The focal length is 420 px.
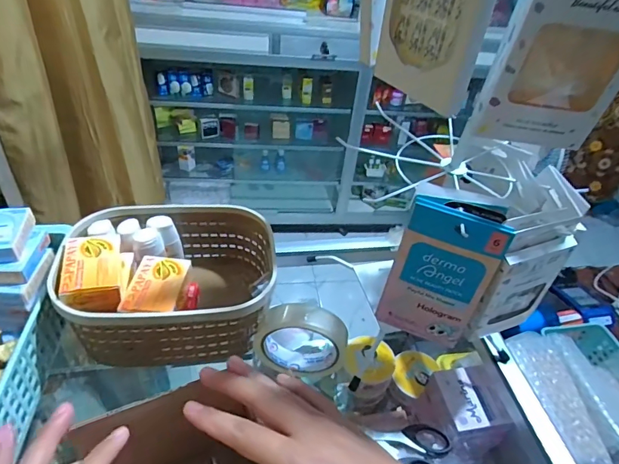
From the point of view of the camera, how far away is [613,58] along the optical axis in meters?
0.23

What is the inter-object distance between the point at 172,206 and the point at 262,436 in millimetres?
302

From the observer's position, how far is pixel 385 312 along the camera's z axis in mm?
414

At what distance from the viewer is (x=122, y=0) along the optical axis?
1268mm

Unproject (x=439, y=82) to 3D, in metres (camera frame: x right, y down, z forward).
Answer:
(0.080, -0.092, 0.259)

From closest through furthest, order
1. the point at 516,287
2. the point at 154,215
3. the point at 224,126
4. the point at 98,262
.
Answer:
1. the point at 516,287
2. the point at 98,262
3. the point at 154,215
4. the point at 224,126

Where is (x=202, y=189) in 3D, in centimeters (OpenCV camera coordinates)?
(-51.4, -20.4, 201.6)

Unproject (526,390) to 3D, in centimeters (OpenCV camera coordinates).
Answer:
(24.3, 17.7, 46.9)

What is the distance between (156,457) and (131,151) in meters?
1.19

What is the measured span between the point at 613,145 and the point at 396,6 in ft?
8.96

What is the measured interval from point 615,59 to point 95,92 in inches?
50.77

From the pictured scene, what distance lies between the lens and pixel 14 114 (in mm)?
907

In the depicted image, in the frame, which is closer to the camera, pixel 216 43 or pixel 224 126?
pixel 216 43

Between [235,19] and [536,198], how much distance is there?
1.58 m

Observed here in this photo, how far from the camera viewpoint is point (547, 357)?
1.766 ft

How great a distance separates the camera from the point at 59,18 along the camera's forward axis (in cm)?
95.0

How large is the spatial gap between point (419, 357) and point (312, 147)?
4.574ft

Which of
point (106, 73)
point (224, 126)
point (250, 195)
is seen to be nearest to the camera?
point (106, 73)

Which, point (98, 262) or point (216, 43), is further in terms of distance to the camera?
point (216, 43)

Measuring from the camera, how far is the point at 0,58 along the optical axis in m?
0.84

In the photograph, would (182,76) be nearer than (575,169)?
Yes

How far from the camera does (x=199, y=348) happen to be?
0.44 meters

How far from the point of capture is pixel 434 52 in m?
0.26
